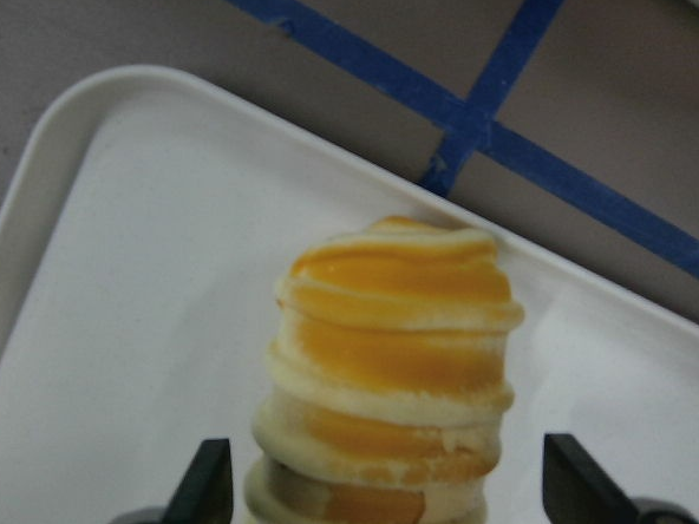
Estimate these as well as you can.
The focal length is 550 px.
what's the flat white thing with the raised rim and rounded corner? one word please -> tray
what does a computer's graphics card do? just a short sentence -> it renders the images that get shown on the screen.
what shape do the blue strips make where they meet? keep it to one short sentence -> they cross each other in an x shape.
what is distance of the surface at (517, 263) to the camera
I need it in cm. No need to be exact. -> 16 cm
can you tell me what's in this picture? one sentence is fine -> a golden-brown and cream ridged item that looks like bread or a pastry sits on a white tray between two dark gripper fingers, with blue tape on the brownish-grey surface behind it.
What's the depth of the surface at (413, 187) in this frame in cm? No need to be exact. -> 15 cm
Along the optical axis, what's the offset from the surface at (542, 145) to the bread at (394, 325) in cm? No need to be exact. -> -3 cm
